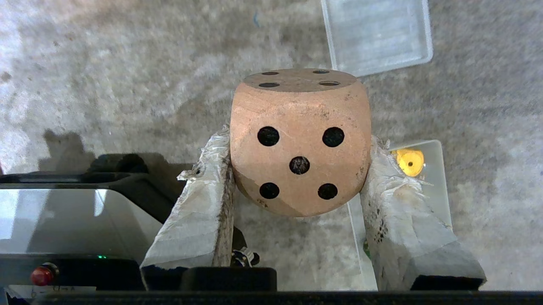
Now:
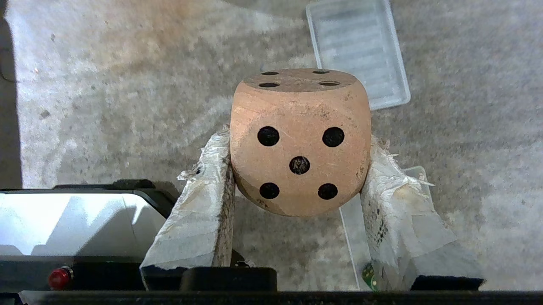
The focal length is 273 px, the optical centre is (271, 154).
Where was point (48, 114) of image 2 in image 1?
[9, 77]
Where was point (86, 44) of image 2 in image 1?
out of view
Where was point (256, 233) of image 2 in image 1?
[254, 205]
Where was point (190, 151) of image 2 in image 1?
[177, 118]
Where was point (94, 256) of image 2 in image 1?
[76, 254]
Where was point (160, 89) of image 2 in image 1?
[136, 46]
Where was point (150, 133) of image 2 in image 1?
[131, 98]
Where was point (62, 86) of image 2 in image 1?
[18, 42]
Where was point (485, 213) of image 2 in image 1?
[498, 184]
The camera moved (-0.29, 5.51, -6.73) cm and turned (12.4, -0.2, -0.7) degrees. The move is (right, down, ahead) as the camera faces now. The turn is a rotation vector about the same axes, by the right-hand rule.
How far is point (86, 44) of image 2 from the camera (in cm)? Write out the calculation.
Same point in image 1: out of view, so can't triangulate
Estimated depth: about 67.1 cm
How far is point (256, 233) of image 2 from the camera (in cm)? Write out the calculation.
Same point in image 1: (254, 205)
Lens distortion: small
Without the rotation = (254, 205) rotated by (-12.4, 0.2, 0.7) degrees = (253, 270)
Shift in y = 270 - 233 = 37 px
Pixels from centre = 270 - 154 = 116 px
Depth = (focal length * move down - pixels from centre * move ahead) / shift = (273 * 5.51 - 116 * (-6.73)) / 37 = (1504.23 - (-780.68)) / 37 = 2284.91 / 37 = 61.8 cm
